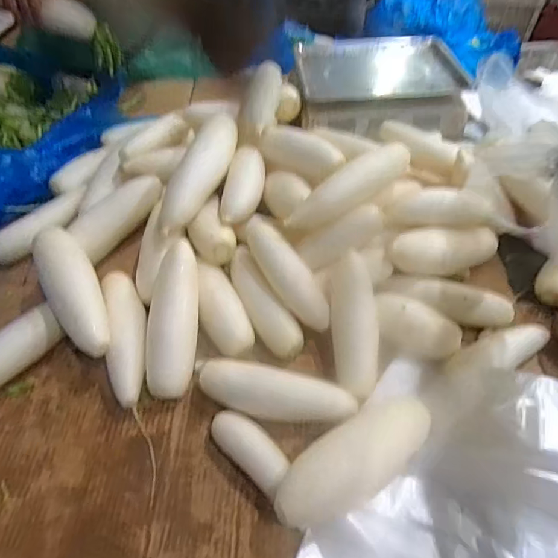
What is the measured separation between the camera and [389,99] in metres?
0.872

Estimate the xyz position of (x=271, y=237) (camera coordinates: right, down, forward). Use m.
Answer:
(-0.012, -0.060, 0.621)

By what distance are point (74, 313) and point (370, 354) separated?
0.396 m

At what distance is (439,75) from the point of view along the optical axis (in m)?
0.904

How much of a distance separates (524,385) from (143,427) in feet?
1.522

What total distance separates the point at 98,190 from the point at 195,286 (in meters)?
0.312

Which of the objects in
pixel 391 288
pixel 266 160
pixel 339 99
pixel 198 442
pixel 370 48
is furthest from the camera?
pixel 370 48

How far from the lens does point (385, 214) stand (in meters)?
0.642

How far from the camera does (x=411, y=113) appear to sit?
87.3 cm

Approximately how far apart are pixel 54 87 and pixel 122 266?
0.597 metres

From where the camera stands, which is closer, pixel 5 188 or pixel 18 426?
pixel 18 426

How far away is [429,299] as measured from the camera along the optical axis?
62.8 centimetres

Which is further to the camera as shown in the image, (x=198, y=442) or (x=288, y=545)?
(x=198, y=442)

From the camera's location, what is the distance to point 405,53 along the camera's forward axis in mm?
962

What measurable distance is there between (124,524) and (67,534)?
6.4 cm

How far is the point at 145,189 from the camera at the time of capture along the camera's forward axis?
717mm

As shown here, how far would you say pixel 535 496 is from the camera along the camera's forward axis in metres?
0.484

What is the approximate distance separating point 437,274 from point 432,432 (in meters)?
0.228

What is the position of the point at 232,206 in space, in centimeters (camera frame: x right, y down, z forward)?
(-7.2, -11.3, 66.7)

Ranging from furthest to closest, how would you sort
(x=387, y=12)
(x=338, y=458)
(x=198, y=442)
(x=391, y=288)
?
(x=387, y=12) → (x=391, y=288) → (x=198, y=442) → (x=338, y=458)

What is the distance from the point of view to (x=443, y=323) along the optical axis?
583 mm

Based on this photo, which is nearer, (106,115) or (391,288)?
(391,288)

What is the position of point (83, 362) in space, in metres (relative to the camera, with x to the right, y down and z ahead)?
(-0.281, 0.120, 0.615)
